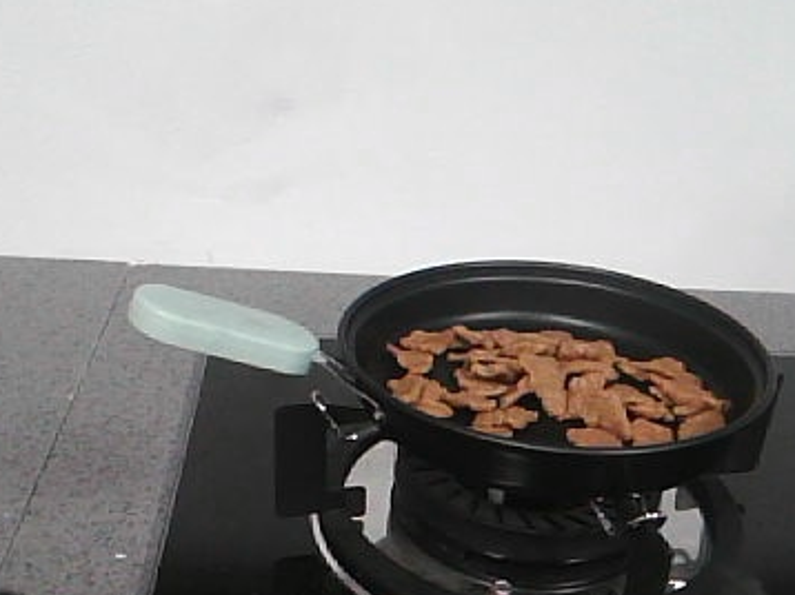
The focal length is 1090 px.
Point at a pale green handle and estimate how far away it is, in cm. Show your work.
Position in the image: (194, 320)
Edges: (131, 304), (315, 354)
Size in the image = √((315 − 131)² + (354 − 304)²) = 191 px
Physical size ≈ 6.3 cm
Distance from the camera = focal length × physical size / size in the image = 1090 × 6.3 / 191 = 36.0 cm
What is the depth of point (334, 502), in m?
0.434
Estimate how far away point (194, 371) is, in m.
0.565
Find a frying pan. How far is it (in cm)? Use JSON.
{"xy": [647, 318], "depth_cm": 47.0}
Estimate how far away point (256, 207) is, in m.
0.666
